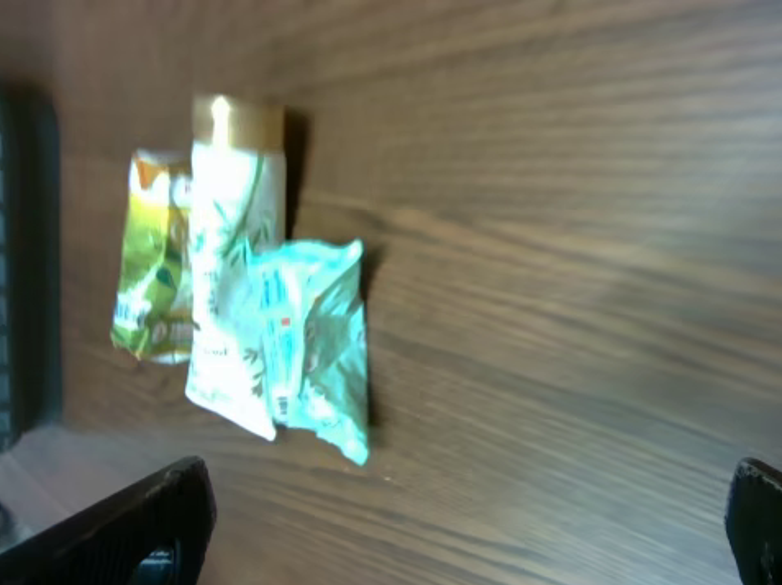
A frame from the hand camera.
gripper tip distance to the packet near (153, 297) ... 12.1 in
